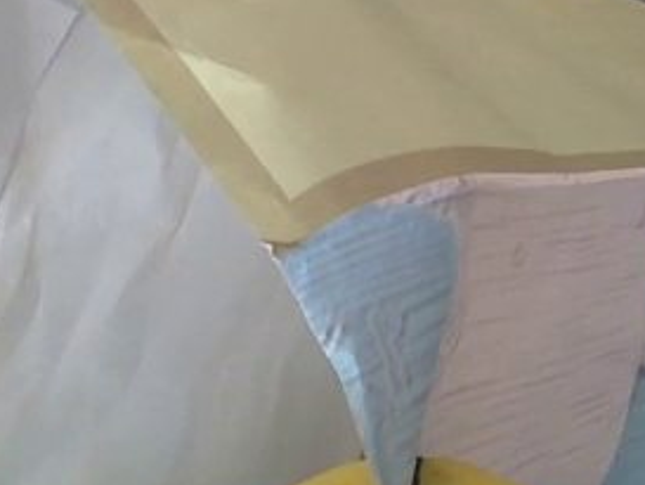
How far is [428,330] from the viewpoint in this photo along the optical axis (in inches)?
3.17

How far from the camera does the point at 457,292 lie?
8.3 cm

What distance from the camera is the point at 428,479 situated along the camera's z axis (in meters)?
0.087

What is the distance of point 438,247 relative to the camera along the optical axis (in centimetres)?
7.8
